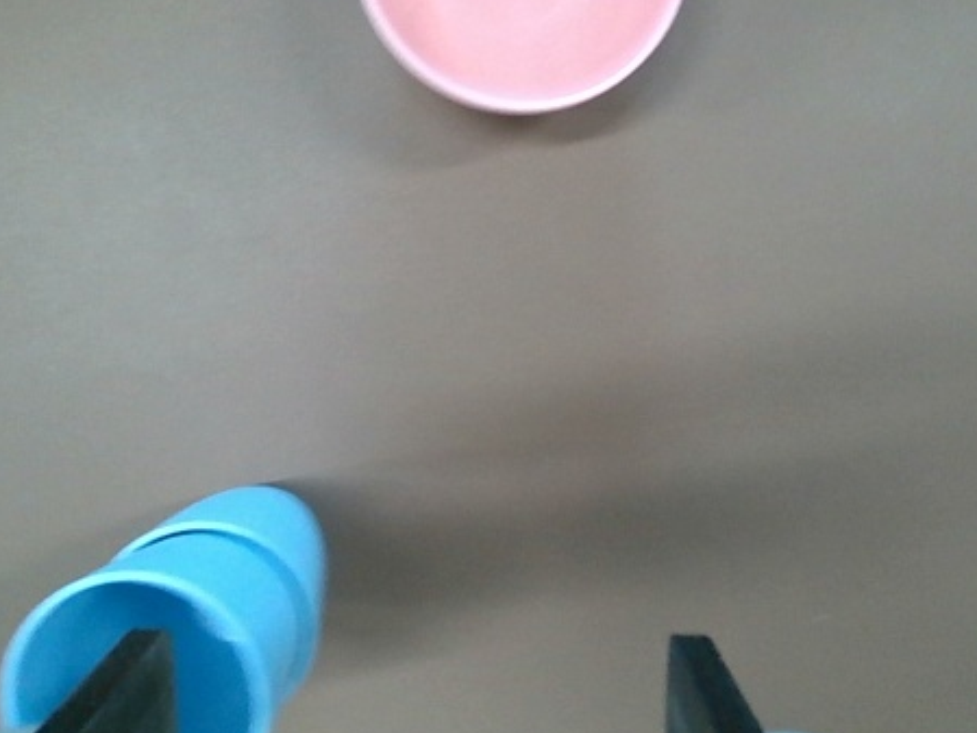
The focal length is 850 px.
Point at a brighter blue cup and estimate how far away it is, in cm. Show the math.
Location: (225, 575)
Opposite edges: (100, 568), (273, 717)
Size in the image = √((273 - 100)² + (717 - 568)²) = 228 px
True size ≈ 6.7 cm
Depth = focal length · true size / size in the image = 850 · 6.7 / 228 = 25.0 cm
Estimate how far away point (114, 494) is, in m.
0.397
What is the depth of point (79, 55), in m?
0.379
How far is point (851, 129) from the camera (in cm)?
40.4
